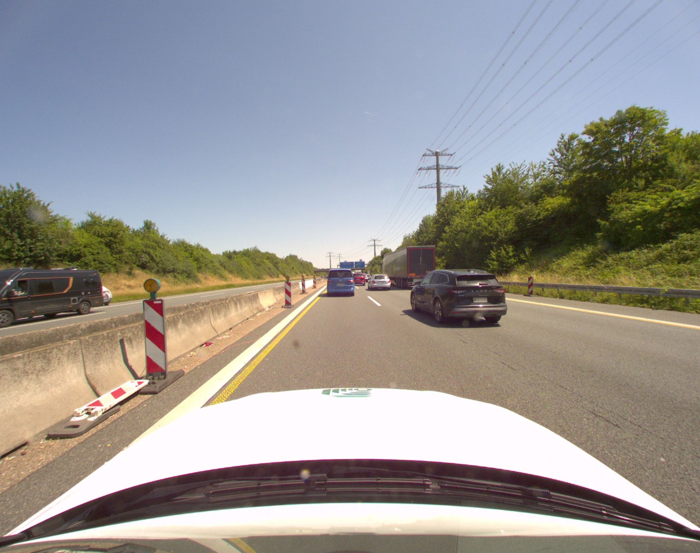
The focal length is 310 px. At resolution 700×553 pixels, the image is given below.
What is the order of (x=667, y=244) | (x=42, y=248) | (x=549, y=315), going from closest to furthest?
(x=549, y=315), (x=667, y=244), (x=42, y=248)

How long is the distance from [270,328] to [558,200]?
31.7m

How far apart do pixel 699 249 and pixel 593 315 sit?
952cm

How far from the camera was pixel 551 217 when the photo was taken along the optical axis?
29.0 meters

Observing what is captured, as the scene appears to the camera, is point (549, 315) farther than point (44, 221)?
No

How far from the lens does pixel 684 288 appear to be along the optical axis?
12.7 m

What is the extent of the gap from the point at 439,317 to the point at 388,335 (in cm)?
240

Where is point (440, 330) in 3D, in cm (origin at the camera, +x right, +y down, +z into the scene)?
(231, 137, 805)

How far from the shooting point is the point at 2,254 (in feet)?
82.9

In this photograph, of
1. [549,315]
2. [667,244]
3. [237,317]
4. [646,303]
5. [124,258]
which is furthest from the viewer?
[124,258]

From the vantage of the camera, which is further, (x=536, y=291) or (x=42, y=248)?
(x=42, y=248)

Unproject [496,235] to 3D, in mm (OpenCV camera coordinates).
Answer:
(15284, -4204, 32700)

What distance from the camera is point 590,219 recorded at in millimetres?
27452

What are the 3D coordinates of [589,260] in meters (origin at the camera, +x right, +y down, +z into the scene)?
(15.71, -1.03, 20.73)

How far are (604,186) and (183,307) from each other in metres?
31.1

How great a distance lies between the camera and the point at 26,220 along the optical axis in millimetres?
26277

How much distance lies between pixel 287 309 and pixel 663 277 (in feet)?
56.9

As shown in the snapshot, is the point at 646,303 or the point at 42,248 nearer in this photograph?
the point at 646,303

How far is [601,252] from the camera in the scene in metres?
21.2

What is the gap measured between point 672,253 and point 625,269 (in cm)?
199

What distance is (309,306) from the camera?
14.5 metres

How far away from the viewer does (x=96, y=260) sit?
34910 millimetres

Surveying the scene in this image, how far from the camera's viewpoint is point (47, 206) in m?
29.7
